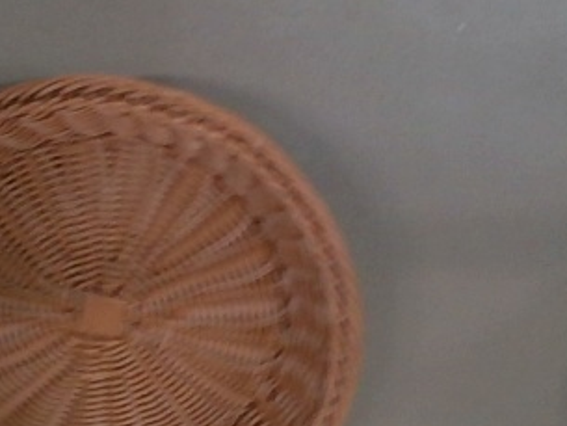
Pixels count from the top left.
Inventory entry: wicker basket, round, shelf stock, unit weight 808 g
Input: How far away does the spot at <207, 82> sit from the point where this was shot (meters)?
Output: ~0.42 meters
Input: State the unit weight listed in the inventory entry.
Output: 808 g
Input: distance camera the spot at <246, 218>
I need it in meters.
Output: ~0.43 meters
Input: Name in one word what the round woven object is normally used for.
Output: Storage
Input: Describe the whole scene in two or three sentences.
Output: A round, brown wicker basket sits on a plain grey surface, seen from above. It is empty and partly cut off by the left and bottom edges of the photo. The rest of the surface is bare.
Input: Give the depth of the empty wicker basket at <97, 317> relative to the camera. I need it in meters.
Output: ~0.43 meters
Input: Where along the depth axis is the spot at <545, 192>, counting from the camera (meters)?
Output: ~0.46 meters
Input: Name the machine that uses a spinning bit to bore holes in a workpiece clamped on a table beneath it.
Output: A drill press
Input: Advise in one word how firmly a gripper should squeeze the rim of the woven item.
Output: Gently
